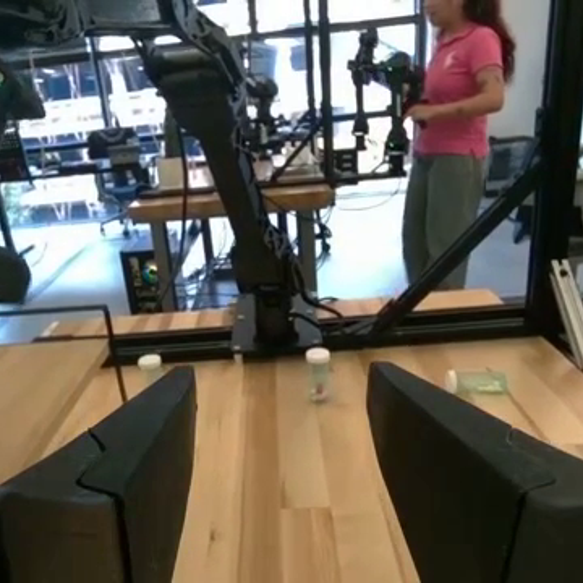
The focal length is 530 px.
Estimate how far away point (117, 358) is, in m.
0.759
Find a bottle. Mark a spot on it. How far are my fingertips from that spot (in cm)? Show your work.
Where the fingertips would meet: pixel (280, 388), depth ≈ 11.0 cm
Bottle: pixel (318, 355), depth ≈ 60.8 cm
Ahead = object depth − fingertip depth = 60.8 − 11.0 = 49.8 cm
Right of the fingertips ≈ 8.9 cm
Down from the fingertips ≈ 4.9 cm
Distance = √(ahead² + right² + down²) = √(49.8² + 8.9² + 4.9²) = 50.8 cm
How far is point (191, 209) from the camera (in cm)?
194.3
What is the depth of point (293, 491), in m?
0.486
